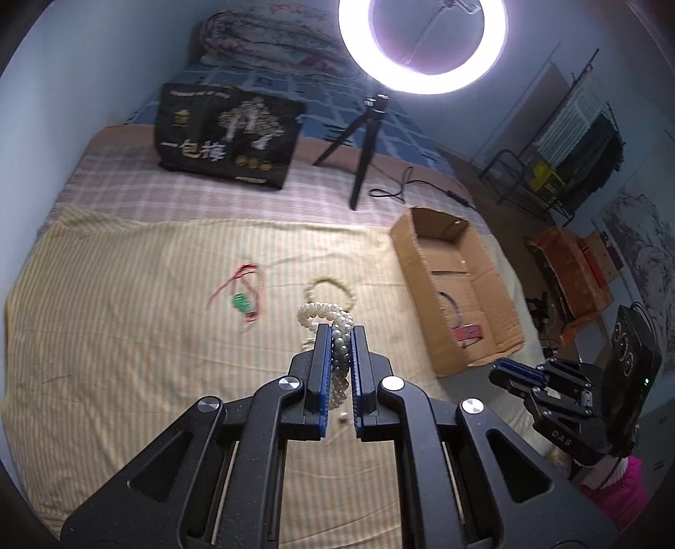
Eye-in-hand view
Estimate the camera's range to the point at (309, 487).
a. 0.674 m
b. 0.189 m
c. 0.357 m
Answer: b. 0.189 m
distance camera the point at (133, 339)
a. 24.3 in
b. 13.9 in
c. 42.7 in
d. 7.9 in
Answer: d. 7.9 in
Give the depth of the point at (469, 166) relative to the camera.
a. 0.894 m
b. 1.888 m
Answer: b. 1.888 m
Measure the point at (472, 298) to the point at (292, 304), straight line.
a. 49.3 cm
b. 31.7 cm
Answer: b. 31.7 cm
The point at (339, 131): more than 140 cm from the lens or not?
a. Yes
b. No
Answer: b. No
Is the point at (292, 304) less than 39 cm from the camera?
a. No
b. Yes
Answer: b. Yes
